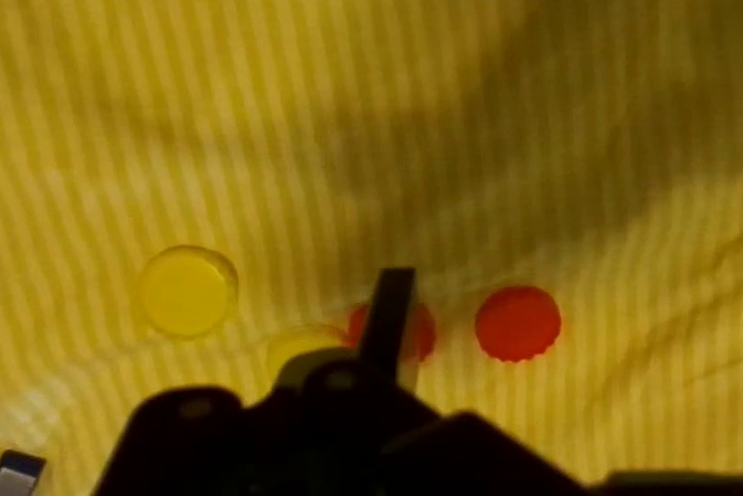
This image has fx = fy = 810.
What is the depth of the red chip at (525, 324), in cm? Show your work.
True size ≈ 3.1 cm
Opposite edges: (476, 324), (561, 324)
Size in the image = 561 − 476 = 85 px
Depth = focal length × true size ÷ size in the image = 810 × 3.1 ÷ 85 = 29.5 cm
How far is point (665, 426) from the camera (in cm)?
30.3
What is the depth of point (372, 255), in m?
0.28
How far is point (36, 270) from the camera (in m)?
0.28
